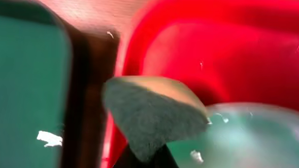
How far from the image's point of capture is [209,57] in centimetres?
12.3

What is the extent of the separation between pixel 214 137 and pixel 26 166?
16.6 cm

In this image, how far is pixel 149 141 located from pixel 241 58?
93mm

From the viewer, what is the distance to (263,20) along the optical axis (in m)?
0.110

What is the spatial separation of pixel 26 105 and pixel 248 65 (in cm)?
18.3

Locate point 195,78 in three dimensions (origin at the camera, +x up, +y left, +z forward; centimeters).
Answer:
(0.4, -3.4, 12.5)

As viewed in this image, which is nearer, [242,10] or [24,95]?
[242,10]

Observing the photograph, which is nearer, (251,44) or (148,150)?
(148,150)

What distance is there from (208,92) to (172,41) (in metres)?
0.047

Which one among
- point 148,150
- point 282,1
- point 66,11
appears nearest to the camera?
point 148,150

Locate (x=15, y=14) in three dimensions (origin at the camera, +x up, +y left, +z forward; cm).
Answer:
(5.6, 10.8, 13.3)

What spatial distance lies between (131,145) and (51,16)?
12.1cm

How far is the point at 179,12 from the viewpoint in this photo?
11.7 centimetres

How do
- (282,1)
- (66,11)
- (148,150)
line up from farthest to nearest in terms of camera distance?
(66,11) → (282,1) → (148,150)

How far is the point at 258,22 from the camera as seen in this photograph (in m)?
0.113

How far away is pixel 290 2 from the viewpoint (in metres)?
0.099

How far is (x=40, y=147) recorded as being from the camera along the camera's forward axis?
0.147 metres

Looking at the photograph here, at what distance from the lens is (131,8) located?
0.414 feet

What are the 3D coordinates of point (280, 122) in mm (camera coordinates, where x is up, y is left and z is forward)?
(-26, -88, 112)

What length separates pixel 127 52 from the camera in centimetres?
11.8

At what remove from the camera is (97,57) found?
0.133 metres
